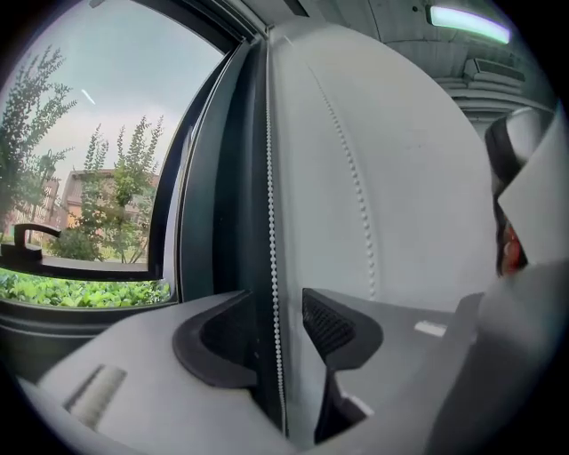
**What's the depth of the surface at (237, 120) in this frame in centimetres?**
12.4 centimetres

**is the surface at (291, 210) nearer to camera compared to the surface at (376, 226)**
no

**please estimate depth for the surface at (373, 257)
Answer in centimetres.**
8.0 centimetres

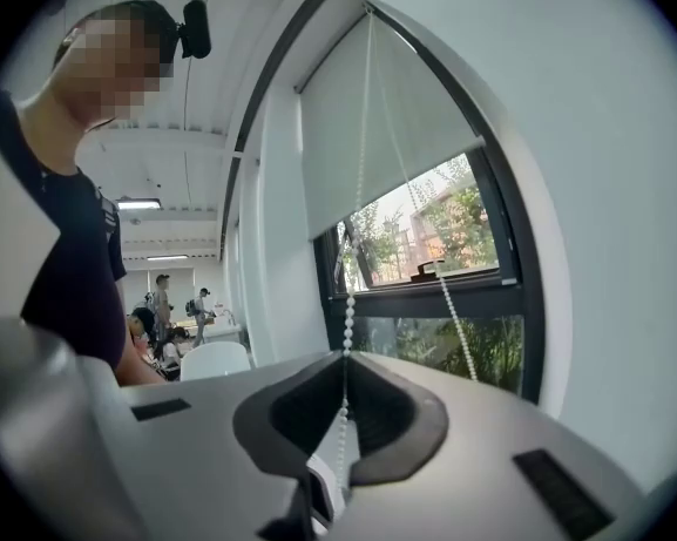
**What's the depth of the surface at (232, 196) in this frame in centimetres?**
233.4 centimetres

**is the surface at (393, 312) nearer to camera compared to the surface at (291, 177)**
yes

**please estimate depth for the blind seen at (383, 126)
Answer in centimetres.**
46.9 centimetres

